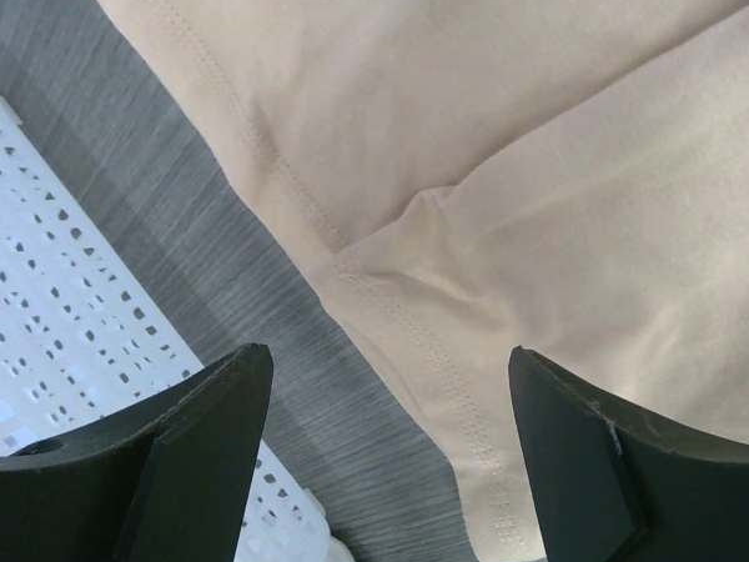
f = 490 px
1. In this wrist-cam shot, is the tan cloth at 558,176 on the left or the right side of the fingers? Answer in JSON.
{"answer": "right"}
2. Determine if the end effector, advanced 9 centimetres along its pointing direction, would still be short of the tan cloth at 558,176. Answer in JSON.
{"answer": false}
